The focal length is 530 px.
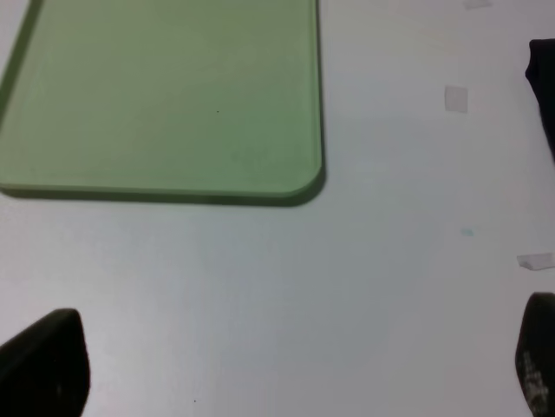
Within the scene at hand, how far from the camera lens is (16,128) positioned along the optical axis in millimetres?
426

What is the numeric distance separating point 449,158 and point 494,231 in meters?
0.07

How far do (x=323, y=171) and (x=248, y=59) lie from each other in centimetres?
13.6

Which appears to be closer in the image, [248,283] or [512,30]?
[248,283]

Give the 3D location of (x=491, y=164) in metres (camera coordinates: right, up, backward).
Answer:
(0.175, 0.033, -0.432)

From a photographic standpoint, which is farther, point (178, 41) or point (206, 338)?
point (178, 41)

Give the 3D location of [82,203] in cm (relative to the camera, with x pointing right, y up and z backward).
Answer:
(-14.4, 0.1, -39.4)

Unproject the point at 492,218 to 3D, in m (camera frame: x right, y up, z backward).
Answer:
(0.165, -0.010, -0.405)

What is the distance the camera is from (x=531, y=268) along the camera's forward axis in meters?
0.38

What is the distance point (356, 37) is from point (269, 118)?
0.13 metres

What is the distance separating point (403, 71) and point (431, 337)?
246 millimetres

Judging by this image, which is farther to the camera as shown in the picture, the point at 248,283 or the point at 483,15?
the point at 483,15

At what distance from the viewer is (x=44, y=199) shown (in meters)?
0.40

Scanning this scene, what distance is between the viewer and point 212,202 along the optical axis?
1.312 feet

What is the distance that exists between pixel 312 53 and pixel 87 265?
0.27 m

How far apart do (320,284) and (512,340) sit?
0.432 feet

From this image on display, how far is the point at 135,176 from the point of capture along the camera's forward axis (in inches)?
16.06

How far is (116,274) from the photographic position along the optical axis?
0.37 meters

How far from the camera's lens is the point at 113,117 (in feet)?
1.43

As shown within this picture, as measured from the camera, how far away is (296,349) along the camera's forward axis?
1.132 ft

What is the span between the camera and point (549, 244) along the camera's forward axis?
395 mm
